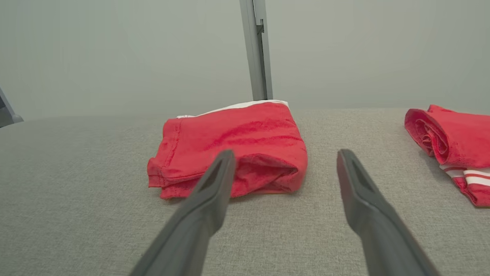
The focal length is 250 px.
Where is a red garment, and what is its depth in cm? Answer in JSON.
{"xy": [254, 130], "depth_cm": 32.1}
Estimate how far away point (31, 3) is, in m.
0.75
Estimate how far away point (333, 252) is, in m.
0.20
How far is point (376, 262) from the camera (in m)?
0.07
